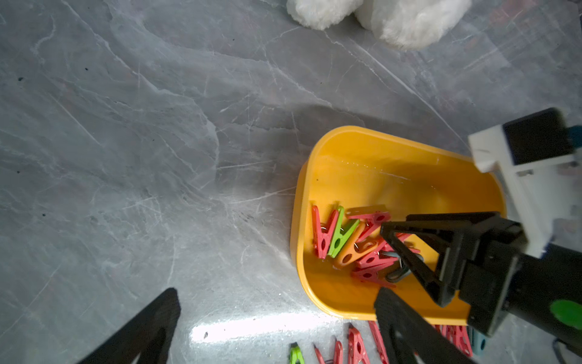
> which object is farther from the fingertips, the red peg seen at (356, 350) or the green clothespin seen at (340, 237)? pick one please.
A: the green clothespin B: the red peg
B
> Relative to the red clothespin seen at (322, 238), is the gripper on the right?
A: Yes B: No
B
> Which way does the red peg seen at (356, 350) have to go in the picture to reach the red clothespin seen at (322, 238)? Up or down?
A: down B: up
B
